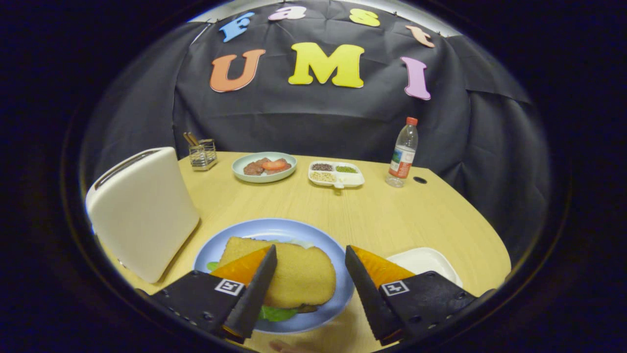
is there a blue plate here
Yes or no? Yes
Give a pixel on a white tray, and its distance along the optical axis in m. 426,259, 0.171 m
Give me the direct distance from the spot at 324,119 to the spot at 438,189. Around 0.577 m, point to point.
plastic bottle visible? Yes or no? Yes
Point to a divided white dish, then give the depth in m. 352,181, 0.426 m
